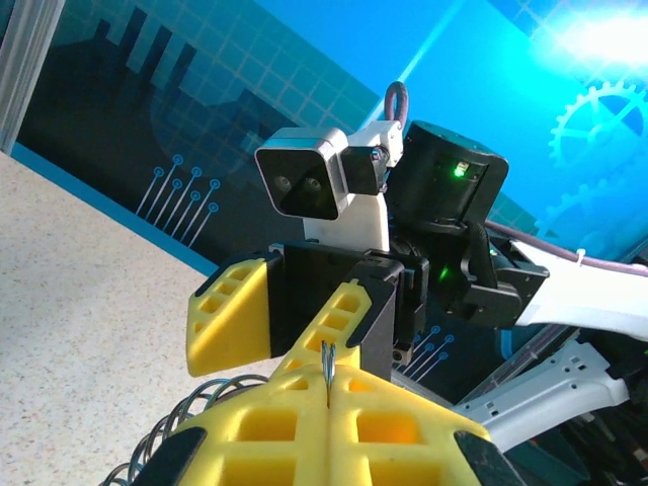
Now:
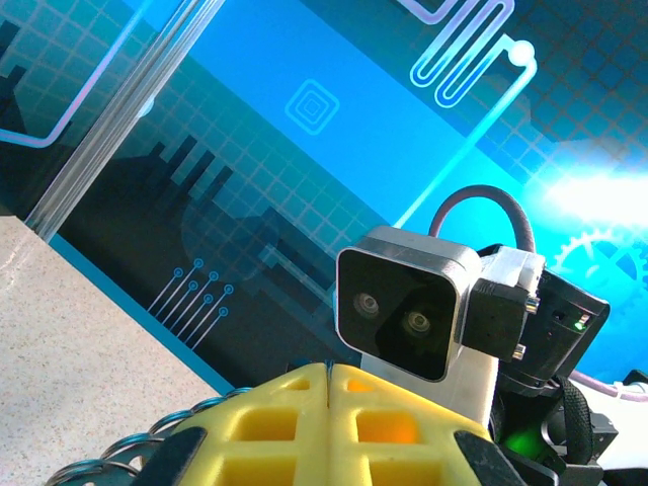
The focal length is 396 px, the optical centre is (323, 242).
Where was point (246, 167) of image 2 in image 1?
[210, 43]
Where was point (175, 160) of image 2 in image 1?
[127, 42]
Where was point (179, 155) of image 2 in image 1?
[130, 35]
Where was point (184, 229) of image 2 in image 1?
[155, 123]
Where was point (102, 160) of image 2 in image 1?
[40, 49]
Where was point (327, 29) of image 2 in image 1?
out of view
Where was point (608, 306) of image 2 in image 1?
moved
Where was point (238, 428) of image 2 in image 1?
on the gripper
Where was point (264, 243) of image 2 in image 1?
[245, 131]
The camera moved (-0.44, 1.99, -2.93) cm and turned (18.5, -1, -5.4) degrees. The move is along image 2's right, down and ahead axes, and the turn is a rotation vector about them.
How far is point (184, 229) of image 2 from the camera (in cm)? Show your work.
Match in image 1: (155, 123)
Lens distortion: small
Corrected for the turn = (155, 123) rotated by (-18.5, 1, 5.4) degrees = (176, 240)
Parallax in y = 240 - 229 = 11 px
Pixels from centre = 240 - 242 = -2 px
Depth = (focal length × move down - pixels from centre × move ahead) / parallax = (396 × 1.99 - (-2) × (-2.93)) / 11 = (788.04 - 5.86) / 11 = 782.18 / 11 = 71.1 cm
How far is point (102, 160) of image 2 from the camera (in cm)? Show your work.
Match in image 1: (40, 49)
Lens distortion: small
Corrected for the turn = (40, 49) rotated by (-18.5, 1, 5.4) degrees = (90, 169)
Parallax in x = 90 - 102 = -12 px
Pixels from centre = 90 - 323 = -233 px
Depth = (focal length × move right - pixels from centre × move ahead) / parallax = (396 × (-0.44) - (-233) × (-2.93)) / (-12) = (-174.24 - 682.69) / (-12) = -856.93 / (-12) = 71.4 cm
